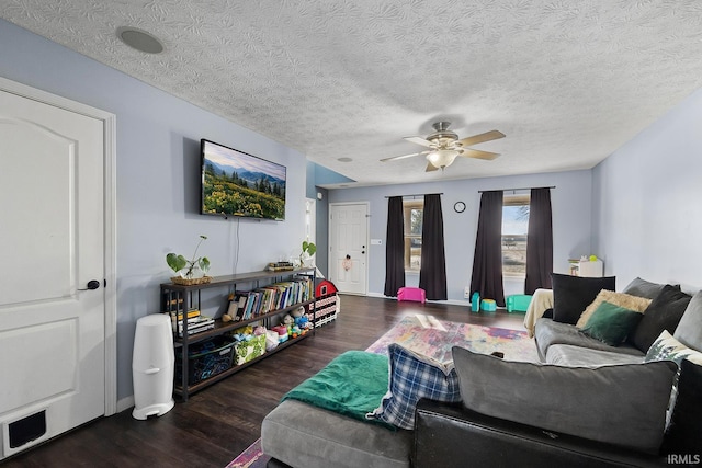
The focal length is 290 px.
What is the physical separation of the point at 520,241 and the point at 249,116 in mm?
4963

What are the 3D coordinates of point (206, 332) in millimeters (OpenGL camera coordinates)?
(-1195, -818, -2387)

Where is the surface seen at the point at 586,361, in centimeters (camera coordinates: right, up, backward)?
(154, -84, -189)

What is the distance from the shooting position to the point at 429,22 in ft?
5.05

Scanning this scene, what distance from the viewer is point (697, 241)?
216cm

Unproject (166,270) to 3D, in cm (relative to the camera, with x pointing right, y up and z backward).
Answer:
(-155, -30, -241)

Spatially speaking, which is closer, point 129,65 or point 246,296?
point 129,65

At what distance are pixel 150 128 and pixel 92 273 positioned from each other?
1.17 meters

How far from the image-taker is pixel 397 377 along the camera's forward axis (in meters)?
1.12

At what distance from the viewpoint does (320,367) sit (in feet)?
9.15

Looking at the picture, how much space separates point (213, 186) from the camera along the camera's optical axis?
8.79ft

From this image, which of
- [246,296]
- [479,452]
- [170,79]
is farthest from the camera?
[246,296]

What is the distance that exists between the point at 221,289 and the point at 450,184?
454cm

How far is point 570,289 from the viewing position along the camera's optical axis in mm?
2840

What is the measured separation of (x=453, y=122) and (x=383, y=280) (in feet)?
13.2

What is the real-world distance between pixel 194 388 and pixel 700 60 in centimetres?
419

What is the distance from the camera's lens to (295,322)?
357cm

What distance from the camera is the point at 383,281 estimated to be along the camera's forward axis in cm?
625

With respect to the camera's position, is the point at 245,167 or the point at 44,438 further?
the point at 245,167

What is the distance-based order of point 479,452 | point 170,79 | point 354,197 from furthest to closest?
point 354,197
point 170,79
point 479,452

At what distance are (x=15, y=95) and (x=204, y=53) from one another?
106 centimetres

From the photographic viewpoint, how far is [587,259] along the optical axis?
4441 millimetres

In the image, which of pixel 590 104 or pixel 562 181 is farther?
pixel 562 181
